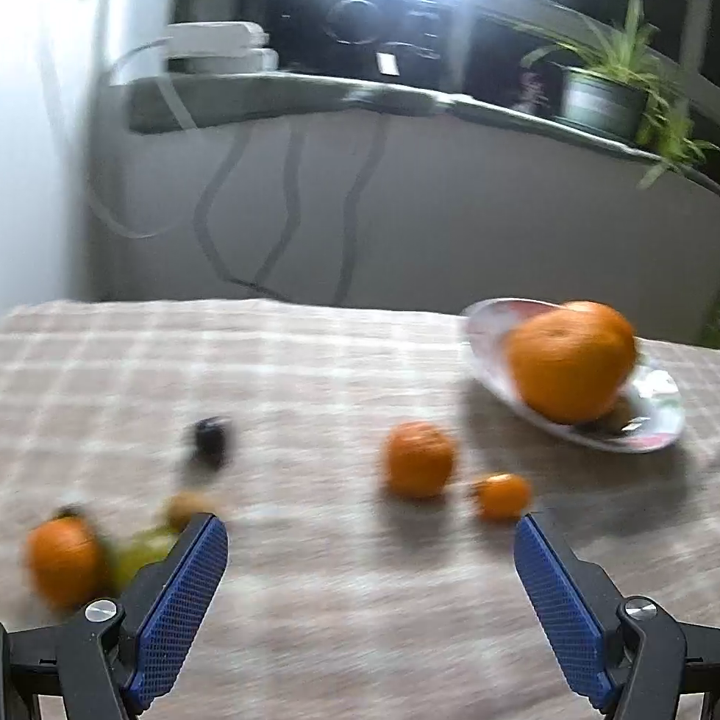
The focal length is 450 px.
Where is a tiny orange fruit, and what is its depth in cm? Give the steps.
Position in the image: (418, 454)
Edges: (420, 422), (420, 498)
Span in pixels = 498 - 422 = 76 px
Physical span: about 3.7 cm
Depth = focal length * physical span / span in pixels = 450 * 3.7 / 76 = 21.9 cm
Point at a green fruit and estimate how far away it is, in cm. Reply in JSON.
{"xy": [152, 544], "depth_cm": 15.7}
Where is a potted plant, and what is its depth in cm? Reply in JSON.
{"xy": [614, 93], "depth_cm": 53.1}
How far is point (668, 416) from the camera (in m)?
0.270
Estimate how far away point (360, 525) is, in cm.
21.1
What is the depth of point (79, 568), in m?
0.142
